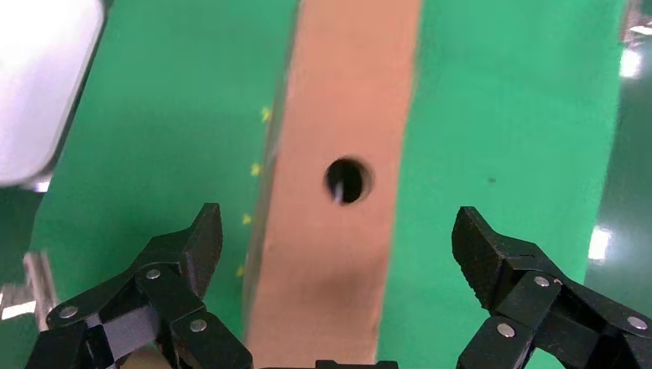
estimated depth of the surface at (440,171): 421 millimetres.
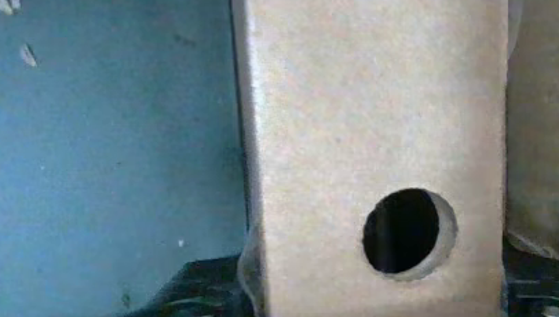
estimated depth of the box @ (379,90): 116 millimetres.
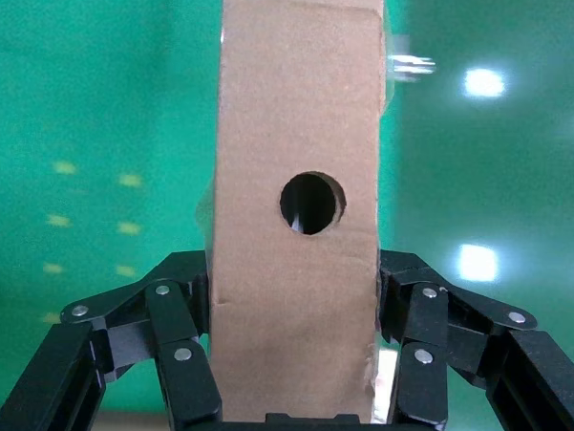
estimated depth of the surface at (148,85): 502 millimetres.
